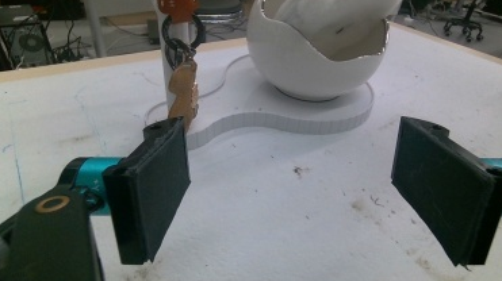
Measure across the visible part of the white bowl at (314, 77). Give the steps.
Real span: about 12.2 cm
Edge pixels: (250, 12), (370, 75)
Span in the image = sqrt((370 - 250)^2 + (75 - 12)^2) = 136 px
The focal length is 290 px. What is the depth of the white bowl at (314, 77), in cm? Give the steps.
Distance = focal length * real span / span in the image = 290 * 12.2 / 136 = 26.0 cm
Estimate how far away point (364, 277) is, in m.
0.163
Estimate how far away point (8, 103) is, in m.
0.259
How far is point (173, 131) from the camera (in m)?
0.091
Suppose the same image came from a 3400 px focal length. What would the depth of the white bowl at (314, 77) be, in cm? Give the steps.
Distance = focal length * real span / span in the image = 3400 * 12.2 / 136 = 305.0 cm
